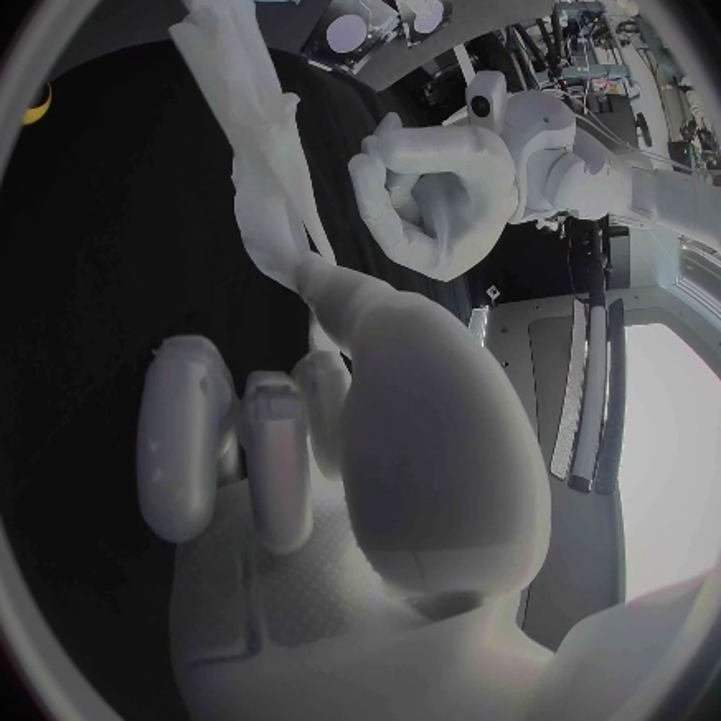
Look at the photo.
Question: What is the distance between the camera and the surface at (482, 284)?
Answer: 2297 mm

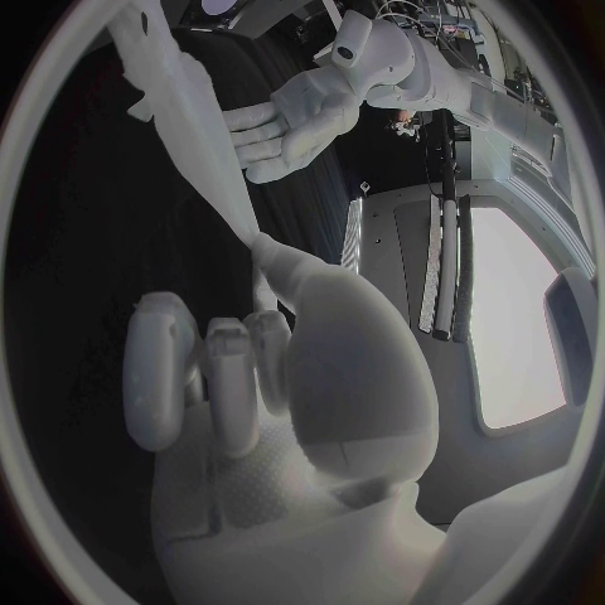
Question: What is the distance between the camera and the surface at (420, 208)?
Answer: 1663 mm

